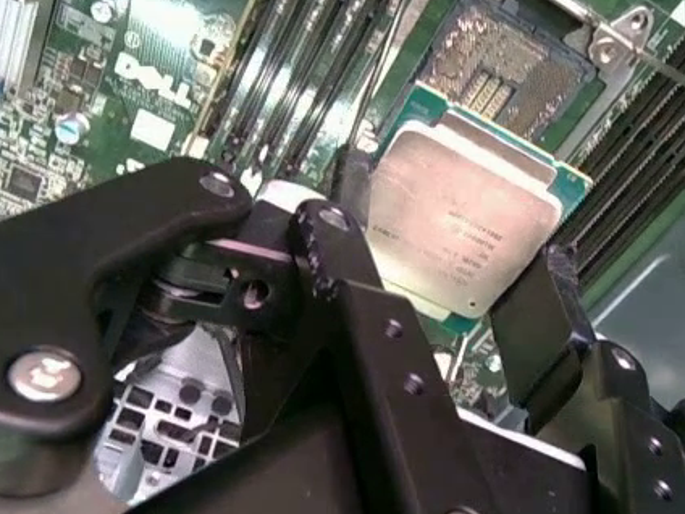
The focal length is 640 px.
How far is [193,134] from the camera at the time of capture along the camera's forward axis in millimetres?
203

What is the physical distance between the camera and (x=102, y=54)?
0.718 feet

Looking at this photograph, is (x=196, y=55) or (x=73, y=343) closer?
(x=73, y=343)

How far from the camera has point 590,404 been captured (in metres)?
0.106

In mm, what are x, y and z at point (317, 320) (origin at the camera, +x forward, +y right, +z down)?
(95, -4, 9)

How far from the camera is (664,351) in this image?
0.700 ft

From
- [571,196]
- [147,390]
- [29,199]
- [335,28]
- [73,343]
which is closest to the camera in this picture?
[73,343]

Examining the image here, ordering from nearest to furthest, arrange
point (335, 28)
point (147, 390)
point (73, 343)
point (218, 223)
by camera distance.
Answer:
point (73, 343), point (218, 223), point (335, 28), point (147, 390)

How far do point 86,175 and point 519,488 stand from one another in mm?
211

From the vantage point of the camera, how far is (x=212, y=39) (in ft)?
0.697

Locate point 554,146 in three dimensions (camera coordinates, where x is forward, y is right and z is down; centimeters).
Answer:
(22.1, 7.5, -3.9)

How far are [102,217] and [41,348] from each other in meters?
0.027

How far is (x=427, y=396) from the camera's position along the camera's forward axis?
7.7 centimetres

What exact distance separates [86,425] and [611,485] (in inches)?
2.59

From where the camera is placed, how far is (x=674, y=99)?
204mm

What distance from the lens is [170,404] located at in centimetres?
31.8

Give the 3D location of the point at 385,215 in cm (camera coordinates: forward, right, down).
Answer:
(14.3, 1.0, -0.9)

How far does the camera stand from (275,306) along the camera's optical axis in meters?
0.110

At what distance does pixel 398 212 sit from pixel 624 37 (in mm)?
110

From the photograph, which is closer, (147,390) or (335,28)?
(335,28)

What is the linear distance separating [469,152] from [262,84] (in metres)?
0.104

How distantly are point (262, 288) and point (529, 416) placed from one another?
2.34 inches

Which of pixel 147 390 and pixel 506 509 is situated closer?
pixel 506 509
